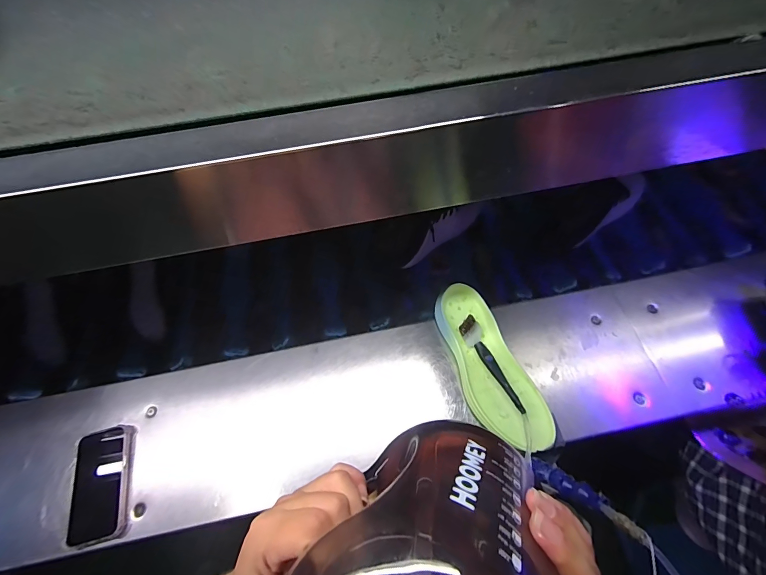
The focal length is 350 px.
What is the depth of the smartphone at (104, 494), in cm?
53.1
